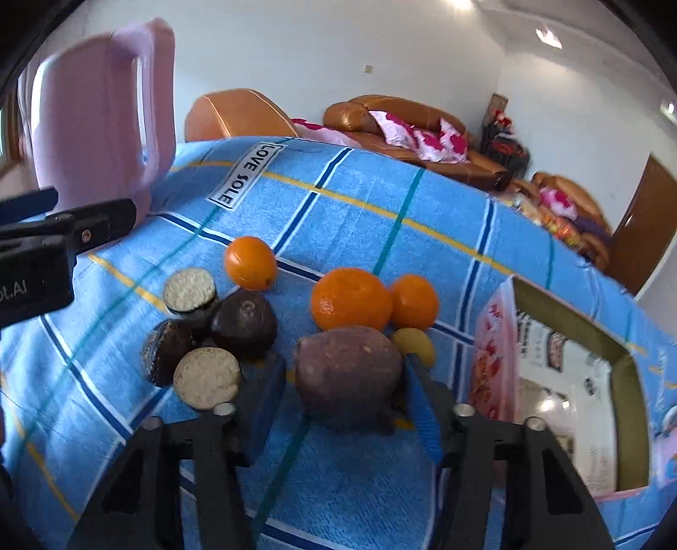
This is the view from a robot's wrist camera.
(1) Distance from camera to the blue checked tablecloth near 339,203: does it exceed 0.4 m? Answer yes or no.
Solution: no
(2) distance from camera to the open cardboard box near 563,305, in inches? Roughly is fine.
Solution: Its depth is about 6 in.
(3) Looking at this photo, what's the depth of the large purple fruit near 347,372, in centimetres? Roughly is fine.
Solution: Its depth is about 10 cm.
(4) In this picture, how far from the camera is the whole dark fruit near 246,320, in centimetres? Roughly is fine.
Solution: It's about 13 cm away.
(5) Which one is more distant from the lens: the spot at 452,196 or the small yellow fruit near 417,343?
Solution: I think the spot at 452,196.
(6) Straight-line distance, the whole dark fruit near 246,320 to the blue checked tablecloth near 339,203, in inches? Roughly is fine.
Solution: About 5 in apart.
